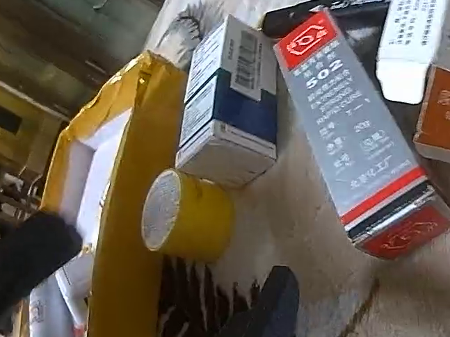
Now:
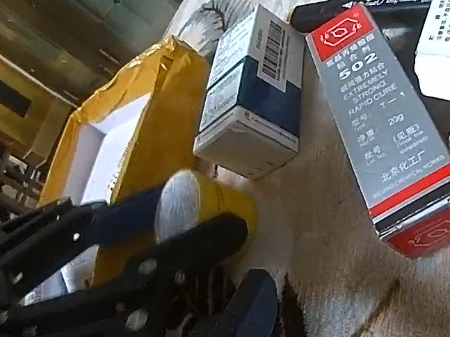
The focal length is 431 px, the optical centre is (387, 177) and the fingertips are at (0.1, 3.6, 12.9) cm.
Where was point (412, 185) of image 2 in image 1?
[380, 191]
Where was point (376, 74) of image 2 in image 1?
[342, 81]
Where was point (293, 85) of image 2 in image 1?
[268, 93]
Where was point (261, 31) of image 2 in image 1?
[232, 41]
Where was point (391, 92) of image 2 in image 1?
[357, 98]
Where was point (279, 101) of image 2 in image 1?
[254, 111]
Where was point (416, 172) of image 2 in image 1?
[383, 178]
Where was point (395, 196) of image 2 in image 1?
[365, 203]
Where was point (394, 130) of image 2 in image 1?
[361, 137]
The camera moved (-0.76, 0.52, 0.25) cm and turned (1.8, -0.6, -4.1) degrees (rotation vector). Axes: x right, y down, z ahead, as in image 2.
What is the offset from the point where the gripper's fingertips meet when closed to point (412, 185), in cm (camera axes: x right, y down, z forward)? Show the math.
In image 1: (380, 191)
Lens distortion: small
Without the rotation = (380, 191) rotated by (-1.8, 0.6, 4.1) degrees = (383, 204)
Parallax in x = 383 - 412 = -29 px
Pixels from centre = 383 - 387 = -4 px
Depth = (focal length * move right - pixels from centre * move ahead) / parallax = (431 * (-0.76) - (-4) * 0.25) / (-29) = (-327.56 - (-1)) / (-29) = -326.56 / (-29) = 11.3 cm
Right of the camera = (x - centre x) * depth / focal length = (412 - 387) * 11.3 / 431 = 0.7 cm
Down from the camera = (y - centre y) * depth / focal length = (185 - 177) * 11.3 / 431 = 0.2 cm
From the fingertips = (right, down, depth) - fingertips = (0.7, 0.2, 11.3) - (0.1, 3.6, 12.9) = (0.6, -3.4, -1.6) cm
Between the fingers? no
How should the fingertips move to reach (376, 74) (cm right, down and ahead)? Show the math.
In image 1: (342, 81)
Lens distortion: small
Without the rotation = (342, 81) rotated by (-1.8, 0.6, 4.1) degrees = (353, 92)
Parallax in x = 353 - 376 = -23 px
Pixels from centre = 353 - 387 = -34 px
Depth = (focal length * move right - pixels from centre * move ahead) / parallax = (431 * (-0.76) - (-34) * 0.25) / (-23) = (-327.56 - (-8.5)) / (-23) = -319.06 / (-23) = 13.9 cm
Right of the camera = (x - centre x) * depth / focal length = (376 - 387) * 13.9 / 431 = -0.4 cm
Down from the camera = (y - centre y) * depth / focal length = (74 - 177) * 13.9 / 431 = -3.3 cm
From the fingertips = (right, down, depth) - fingertips = (-0.4, -3.3, 13.9) - (0.1, 3.6, 12.9) = (-0.5, -6.9, 1.0) cm
Between the fingers? no
